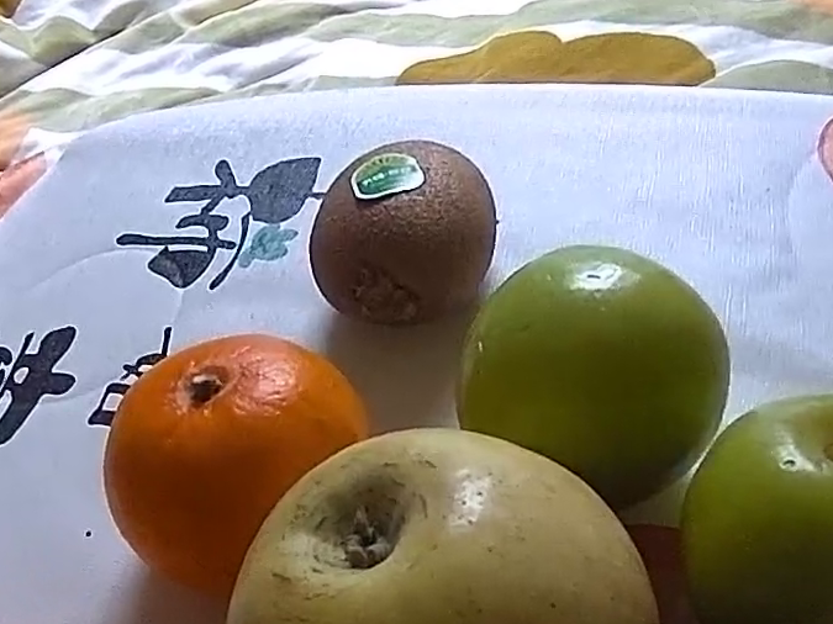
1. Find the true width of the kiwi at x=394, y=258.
Approximately 0.047 m.
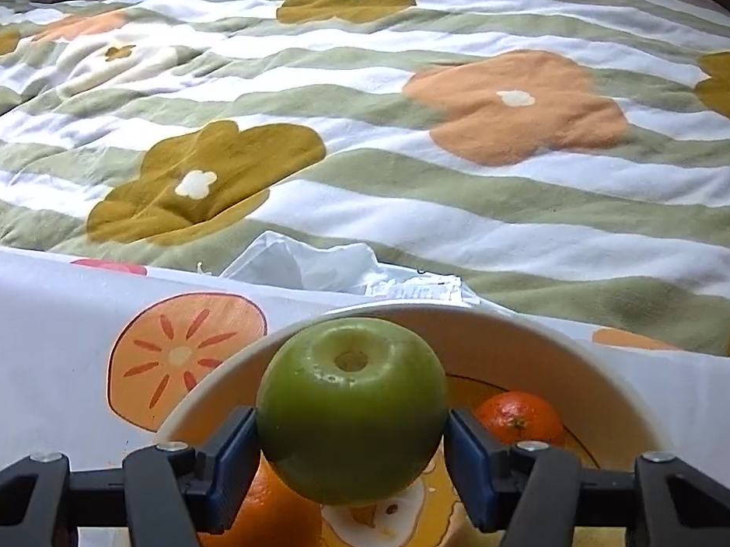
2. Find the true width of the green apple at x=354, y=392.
Approximately 0.043 m.
